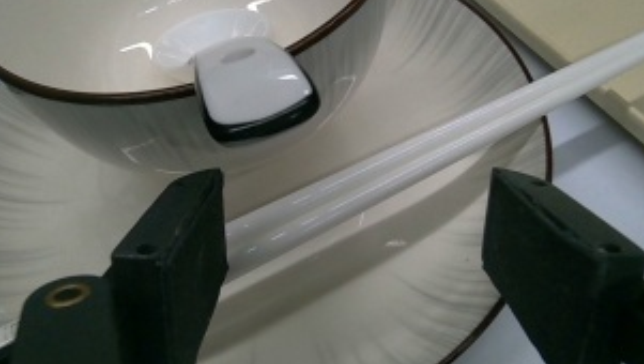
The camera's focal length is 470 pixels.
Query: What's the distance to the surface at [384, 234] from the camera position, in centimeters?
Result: Maybe 14cm.
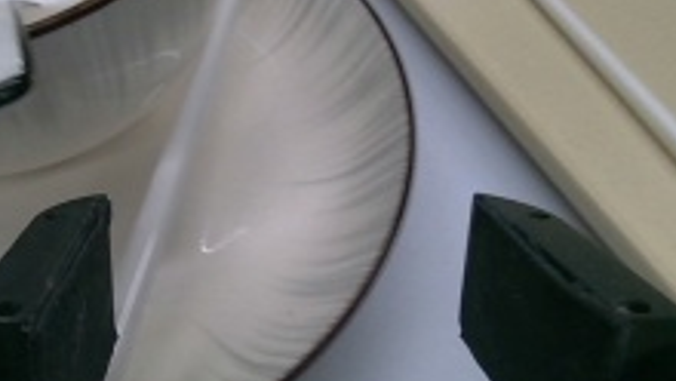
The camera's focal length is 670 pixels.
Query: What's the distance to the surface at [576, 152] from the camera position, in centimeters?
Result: Maybe 19cm.
